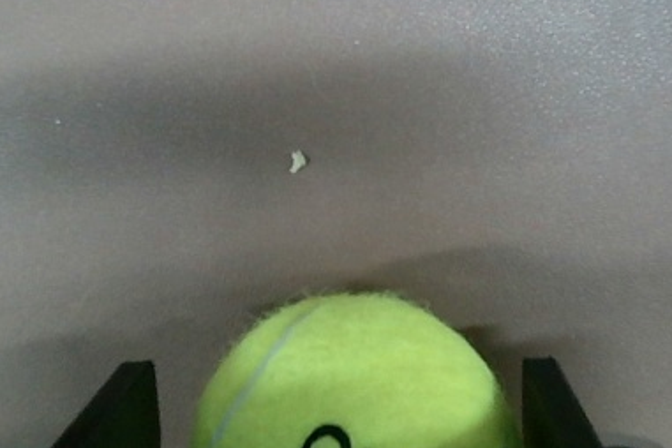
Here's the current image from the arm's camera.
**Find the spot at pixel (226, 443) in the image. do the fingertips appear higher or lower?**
higher

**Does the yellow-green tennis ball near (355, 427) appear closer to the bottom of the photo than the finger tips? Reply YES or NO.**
YES

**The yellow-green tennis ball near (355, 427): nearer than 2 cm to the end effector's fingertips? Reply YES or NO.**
NO

